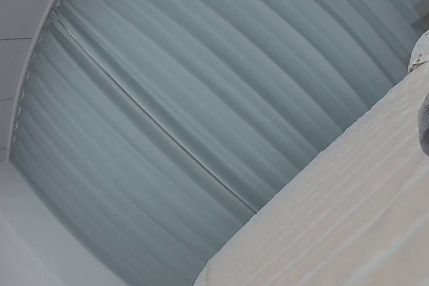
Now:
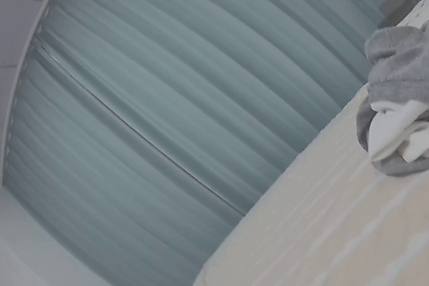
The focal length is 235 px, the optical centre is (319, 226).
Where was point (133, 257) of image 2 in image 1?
[137, 246]
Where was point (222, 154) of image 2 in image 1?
[238, 146]
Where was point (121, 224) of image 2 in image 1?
[127, 211]
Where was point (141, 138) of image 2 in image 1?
[154, 123]
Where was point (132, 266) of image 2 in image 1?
[135, 255]
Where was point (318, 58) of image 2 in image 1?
[348, 53]
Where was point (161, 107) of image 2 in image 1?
[178, 92]
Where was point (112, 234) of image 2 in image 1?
[117, 220]
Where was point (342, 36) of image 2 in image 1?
[374, 32]
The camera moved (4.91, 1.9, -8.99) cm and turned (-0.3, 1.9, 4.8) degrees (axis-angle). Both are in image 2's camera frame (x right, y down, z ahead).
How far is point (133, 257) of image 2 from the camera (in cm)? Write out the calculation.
Same point in image 1: (137, 246)
Lens distortion: too large to triangulate
Depth by eye ≈ 174.8 cm
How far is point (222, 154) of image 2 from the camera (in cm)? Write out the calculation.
Same point in image 1: (238, 146)
Lens distortion: too large to triangulate
Depth by eye ≈ 142.3 cm
